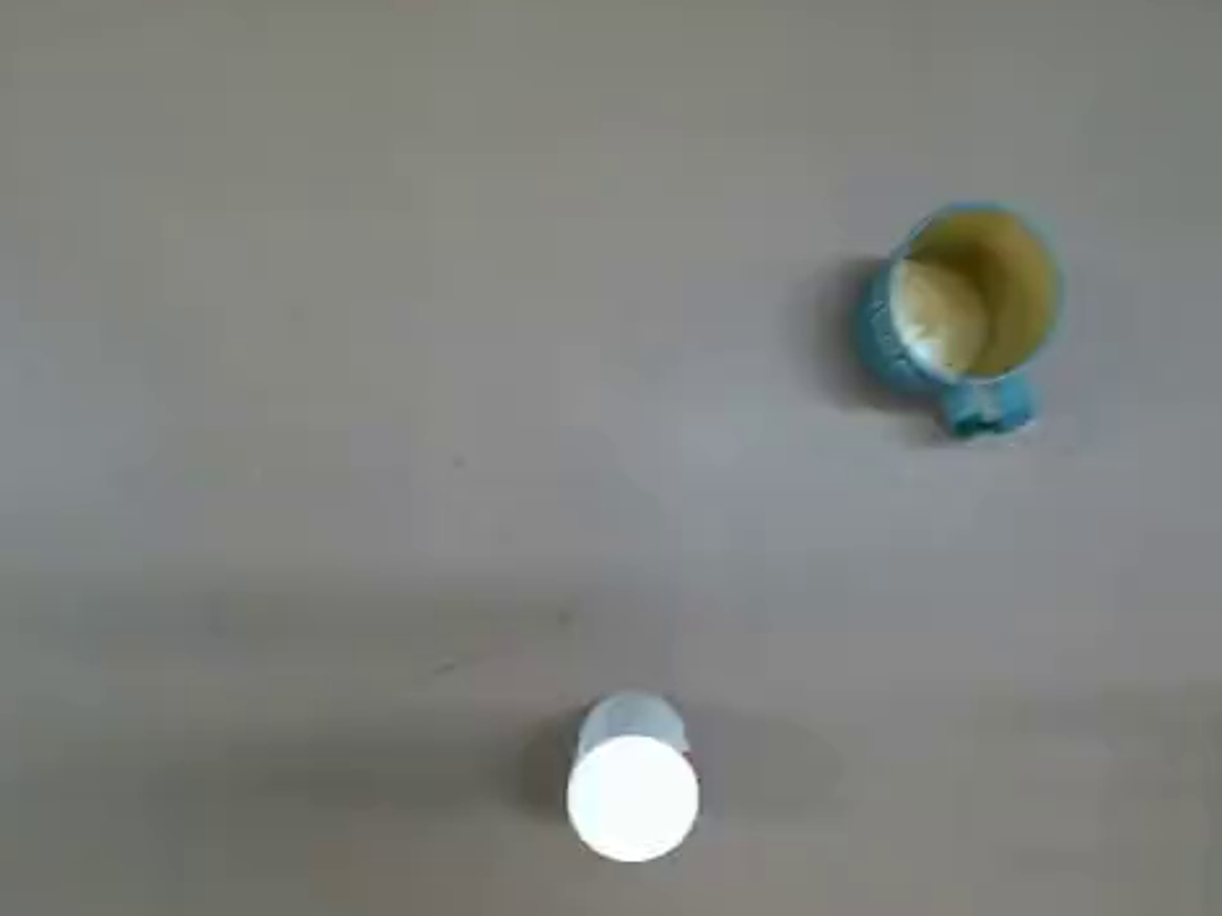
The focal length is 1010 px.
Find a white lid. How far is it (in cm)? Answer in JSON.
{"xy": [634, 787], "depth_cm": 42.8}
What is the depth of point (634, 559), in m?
0.550
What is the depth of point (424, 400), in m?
0.538
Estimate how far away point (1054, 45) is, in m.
0.539
